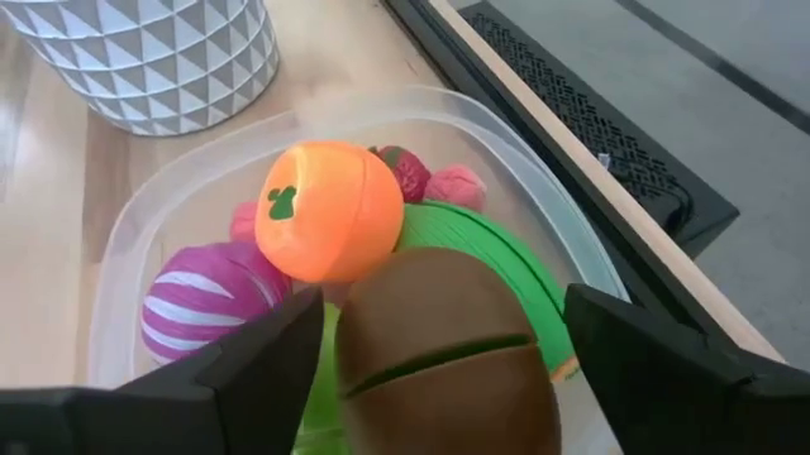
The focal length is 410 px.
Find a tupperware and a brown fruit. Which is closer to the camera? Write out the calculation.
Tupperware: at (425, 119), depth: about 24.9 cm
Brown fruit: at (446, 384), depth: about 8.4 cm
Compare the depths: 8.4 < 24.9
Closer to the camera: brown fruit
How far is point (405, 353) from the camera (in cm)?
8.8
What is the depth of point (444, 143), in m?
0.237
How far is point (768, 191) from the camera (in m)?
1.176
